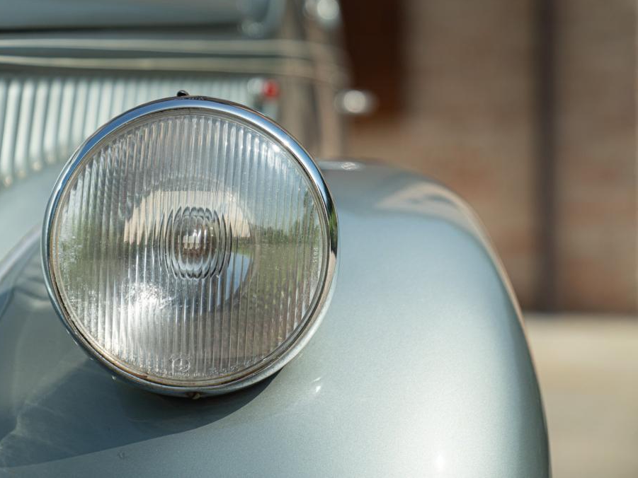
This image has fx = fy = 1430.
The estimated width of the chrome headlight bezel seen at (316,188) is 21.4 centimeters.
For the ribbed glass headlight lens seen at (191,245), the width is 20.9 centimeters.
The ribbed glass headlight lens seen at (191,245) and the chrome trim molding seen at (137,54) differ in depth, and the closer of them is the ribbed glass headlight lens.
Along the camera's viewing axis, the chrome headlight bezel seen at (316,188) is 103.4 centimeters out.
